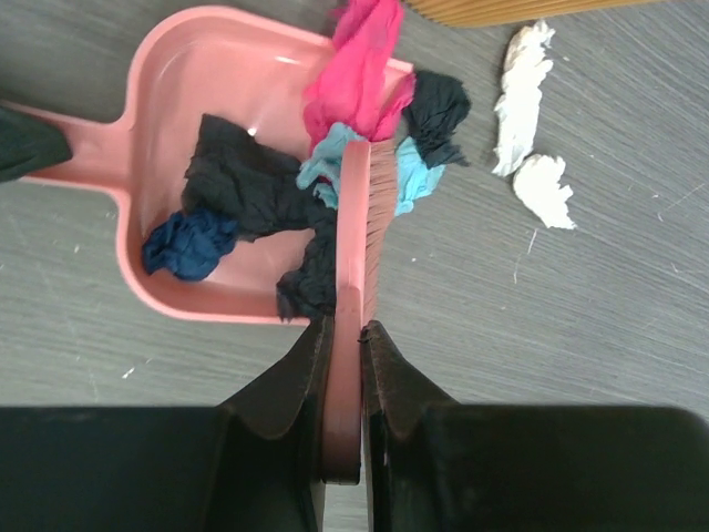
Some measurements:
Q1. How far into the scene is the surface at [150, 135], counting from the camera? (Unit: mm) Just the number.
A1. 217

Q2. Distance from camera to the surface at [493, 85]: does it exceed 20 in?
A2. No

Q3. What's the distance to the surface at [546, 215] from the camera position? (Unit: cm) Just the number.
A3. 29.7

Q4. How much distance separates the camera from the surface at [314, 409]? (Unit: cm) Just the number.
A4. 8.8

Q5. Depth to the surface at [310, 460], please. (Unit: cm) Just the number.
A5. 8.5

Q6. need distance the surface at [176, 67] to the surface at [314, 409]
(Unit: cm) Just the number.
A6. 18.6

